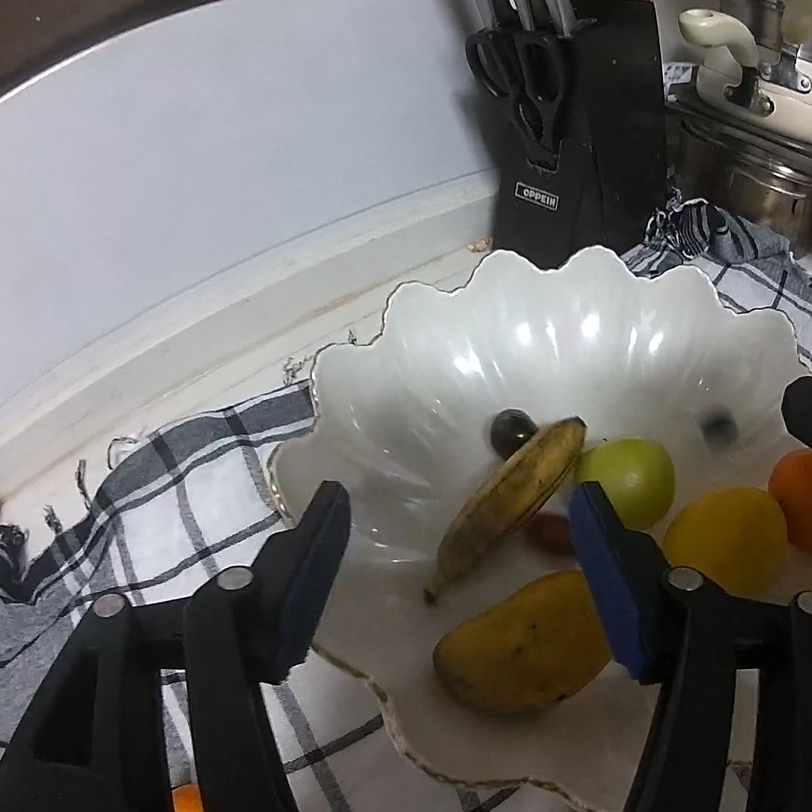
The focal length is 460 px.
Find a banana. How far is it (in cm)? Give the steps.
Location: (510, 501)
Endpoints: (478, 488), (522, 528)
Size in the image = √((522 − 478)² + (528 − 488)²) = 59 px
Actual size ≈ 2.7 cm
Distance = focal length × actual size ÷ size in the image = 460 × 2.7 ÷ 59 = 21.1 cm
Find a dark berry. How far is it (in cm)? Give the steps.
Location: (514, 429)
Endpoints: (491, 447), (526, 414)
Size in the image = √((526 − 491)² + (447 − 414)²) = 48 px
Actual size ≈ 2.6 cm
Distance = focal length × actual size ÷ size in the image = 460 × 2.6 ÷ 48 = 24.9 cm
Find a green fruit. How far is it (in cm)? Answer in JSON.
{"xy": [630, 482], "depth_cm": 18.5}
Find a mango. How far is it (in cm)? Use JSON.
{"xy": [525, 643], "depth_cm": 14.3}
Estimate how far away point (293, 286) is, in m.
0.33
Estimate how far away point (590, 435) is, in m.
0.26
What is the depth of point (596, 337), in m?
0.27
